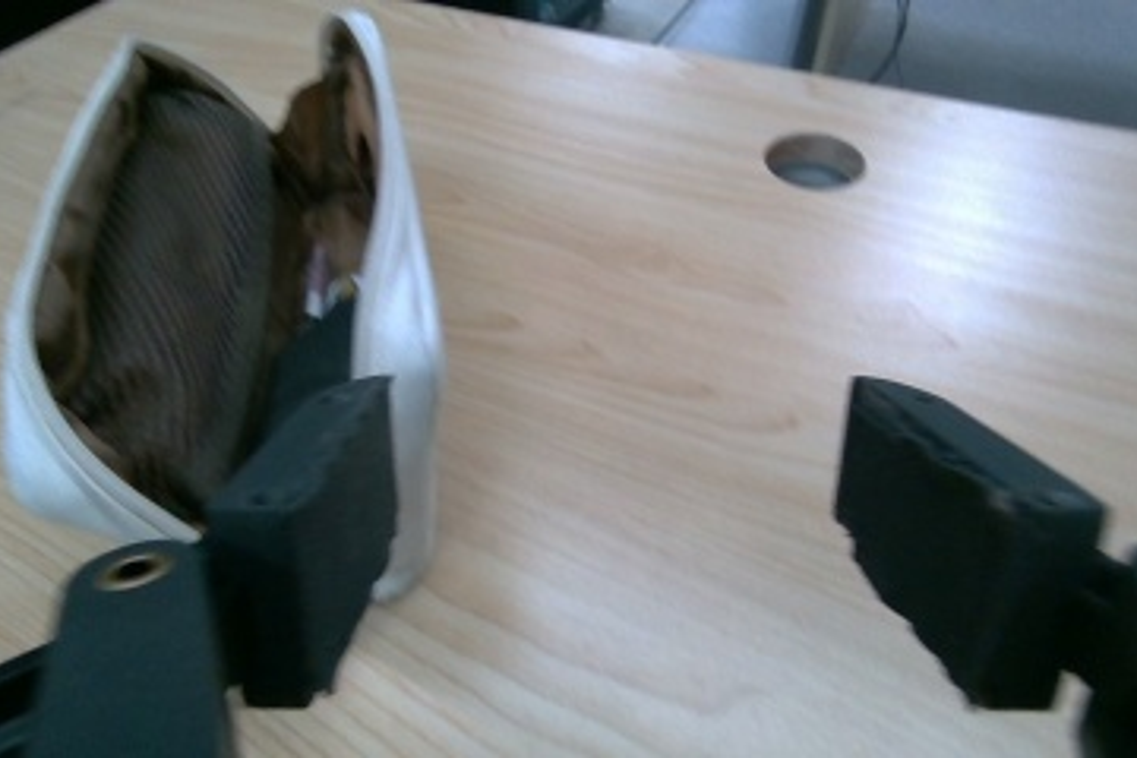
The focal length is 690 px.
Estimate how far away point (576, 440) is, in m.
0.253
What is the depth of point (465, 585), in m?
0.221
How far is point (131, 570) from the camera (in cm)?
6.4
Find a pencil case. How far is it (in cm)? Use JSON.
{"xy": [225, 266], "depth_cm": 22.3}
